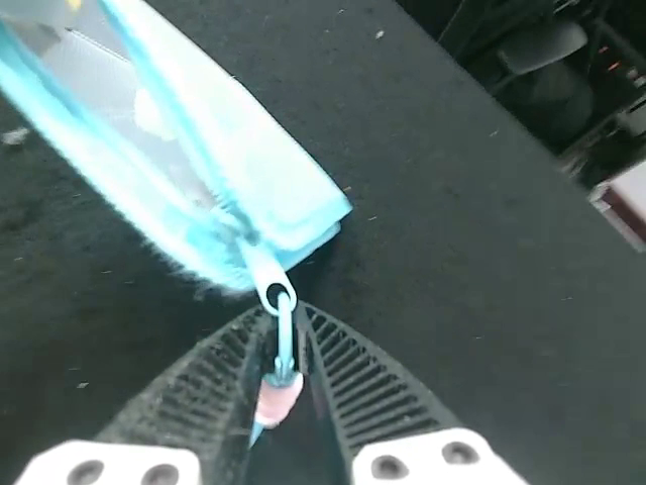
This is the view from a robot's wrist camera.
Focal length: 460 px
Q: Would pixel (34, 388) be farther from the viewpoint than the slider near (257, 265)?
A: yes
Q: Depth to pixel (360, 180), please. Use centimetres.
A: 32.9
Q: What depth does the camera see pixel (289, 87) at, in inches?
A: 13.5
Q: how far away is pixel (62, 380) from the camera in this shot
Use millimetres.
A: 213
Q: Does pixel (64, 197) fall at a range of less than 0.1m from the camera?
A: no
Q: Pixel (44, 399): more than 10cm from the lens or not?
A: yes
